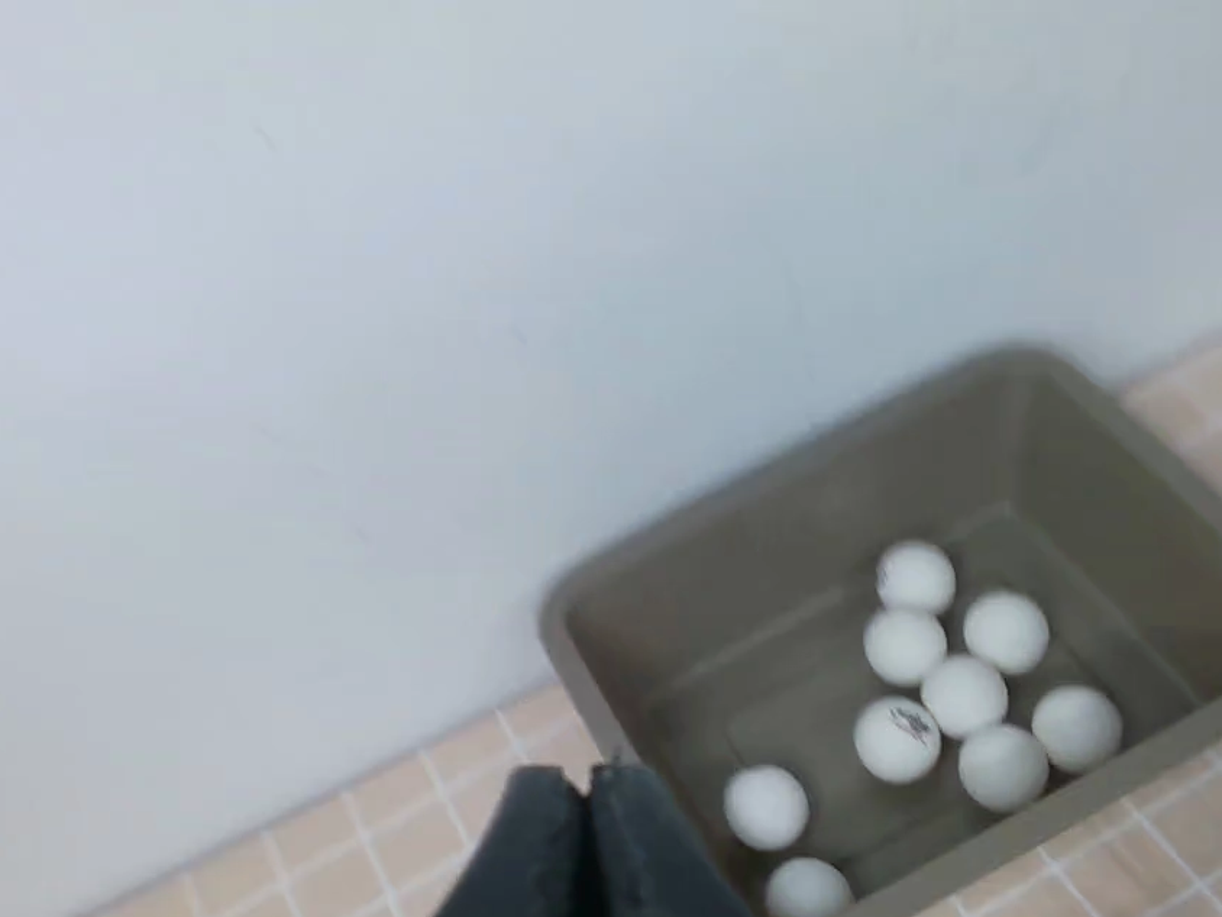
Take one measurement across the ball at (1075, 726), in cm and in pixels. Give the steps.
Real size ~ 3.7 cm
Opposite edges: (1043, 747), (1112, 704)
Size in the image = sqrt((1112 - 1043)**2 + (747 - 704)**2) = 81 px
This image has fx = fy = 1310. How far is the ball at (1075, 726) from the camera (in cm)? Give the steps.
Depth = focal length * real size / size in the image = 1310 * 3.7 / 81 = 59.8 cm
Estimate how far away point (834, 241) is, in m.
0.582
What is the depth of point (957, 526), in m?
0.728
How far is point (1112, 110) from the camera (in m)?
0.586
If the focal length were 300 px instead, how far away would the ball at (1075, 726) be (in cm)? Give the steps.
Depth = focal length * real size / size in the image = 300 * 3.7 / 81 = 13.7 cm
